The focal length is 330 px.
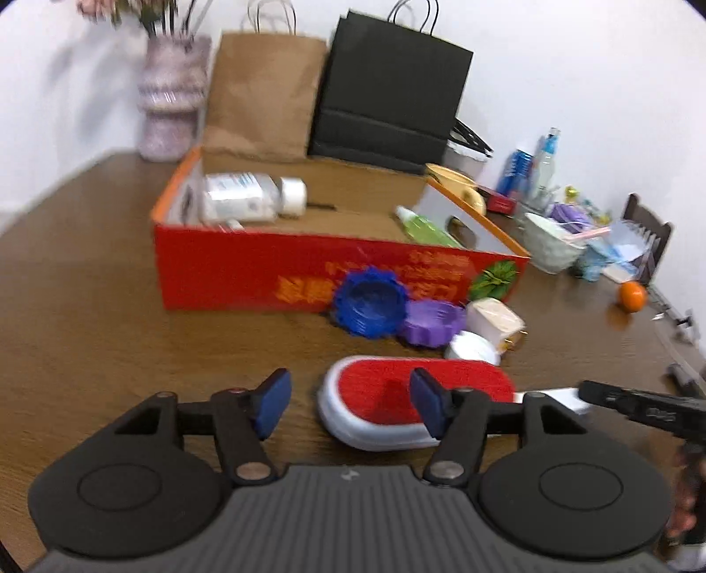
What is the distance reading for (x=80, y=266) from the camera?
22.5 cm

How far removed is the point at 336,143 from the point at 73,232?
0.446 metres

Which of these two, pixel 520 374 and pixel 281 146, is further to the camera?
pixel 281 146

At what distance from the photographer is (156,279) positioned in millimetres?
241

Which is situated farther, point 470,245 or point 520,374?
point 470,245

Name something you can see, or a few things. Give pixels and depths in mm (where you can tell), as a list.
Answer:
- lint brush (397, 397): 162 mm
- clear bottle (241, 196)
- purple ring (430, 322)
- blue ring (371, 302)

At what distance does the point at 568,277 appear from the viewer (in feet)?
1.653

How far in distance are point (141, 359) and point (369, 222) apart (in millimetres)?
335

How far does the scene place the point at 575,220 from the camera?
57.4cm

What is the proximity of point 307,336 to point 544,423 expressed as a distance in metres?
0.178

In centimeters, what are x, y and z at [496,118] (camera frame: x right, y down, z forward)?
(35.1, -42.8, 66.3)

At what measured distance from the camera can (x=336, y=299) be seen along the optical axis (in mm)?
234

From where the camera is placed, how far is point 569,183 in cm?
79.0

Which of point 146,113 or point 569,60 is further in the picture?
point 569,60

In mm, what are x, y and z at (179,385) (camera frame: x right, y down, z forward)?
(-103, 54, 173)

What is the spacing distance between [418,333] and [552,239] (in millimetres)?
349

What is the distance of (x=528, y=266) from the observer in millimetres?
476

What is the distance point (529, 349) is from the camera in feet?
0.953
